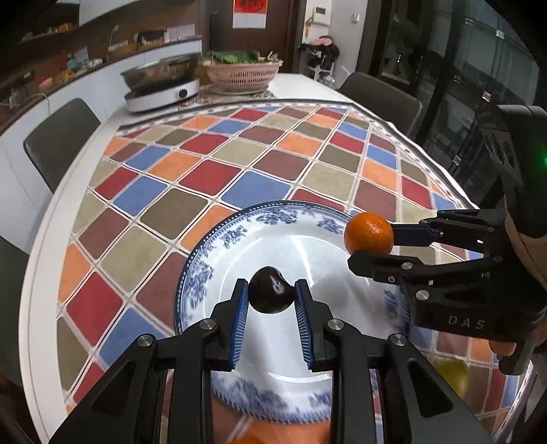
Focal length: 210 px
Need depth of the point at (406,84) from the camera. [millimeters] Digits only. 1427
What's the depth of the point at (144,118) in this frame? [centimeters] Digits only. 42.9
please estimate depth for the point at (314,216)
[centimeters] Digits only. 22.8
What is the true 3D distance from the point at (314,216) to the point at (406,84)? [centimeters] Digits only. 235.8
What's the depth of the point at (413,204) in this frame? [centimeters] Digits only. 27.7
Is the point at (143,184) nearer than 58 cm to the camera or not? yes
